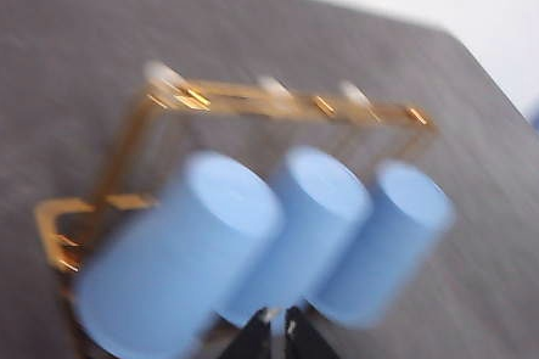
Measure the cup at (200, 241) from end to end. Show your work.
Actual size ≈ 12.7 cm
Endpoints: (101, 345), (261, 180)
Apparent size = √((261 − 101)² + (345 − 180)²) = 230 px
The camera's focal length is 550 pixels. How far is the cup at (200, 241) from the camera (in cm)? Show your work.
Distance from the camera = focal length × actual size / apparent size = 550 × 12.7 / 230 = 30.4 cm
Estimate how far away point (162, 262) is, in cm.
28.2
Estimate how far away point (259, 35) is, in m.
0.707
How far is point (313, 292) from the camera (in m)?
0.367
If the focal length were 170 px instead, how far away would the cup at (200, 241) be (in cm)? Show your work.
Distance from the camera = focal length × actual size / apparent size = 170 × 12.7 / 230 = 9.4 cm
